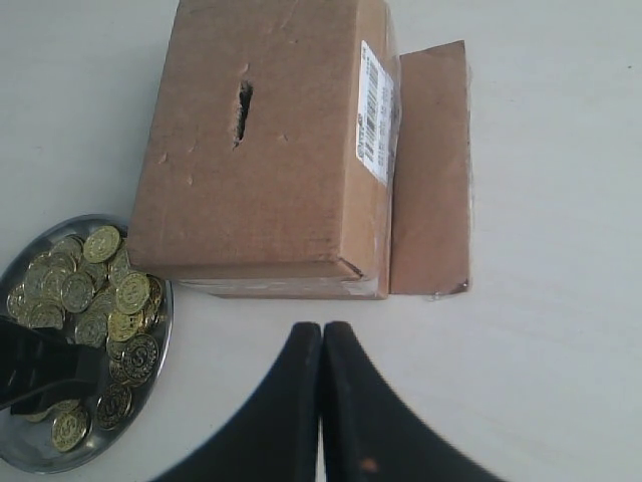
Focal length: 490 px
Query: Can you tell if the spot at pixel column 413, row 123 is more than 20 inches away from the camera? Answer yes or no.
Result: no
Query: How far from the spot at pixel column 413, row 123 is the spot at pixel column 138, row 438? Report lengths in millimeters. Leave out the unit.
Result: 302
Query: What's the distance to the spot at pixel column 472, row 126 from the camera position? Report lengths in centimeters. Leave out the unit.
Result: 35.0
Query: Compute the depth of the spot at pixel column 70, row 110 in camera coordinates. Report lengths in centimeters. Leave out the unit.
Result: 51.1
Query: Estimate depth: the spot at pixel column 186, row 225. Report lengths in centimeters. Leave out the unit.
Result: 27.6
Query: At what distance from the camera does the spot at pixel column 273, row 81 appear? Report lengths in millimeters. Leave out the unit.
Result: 289
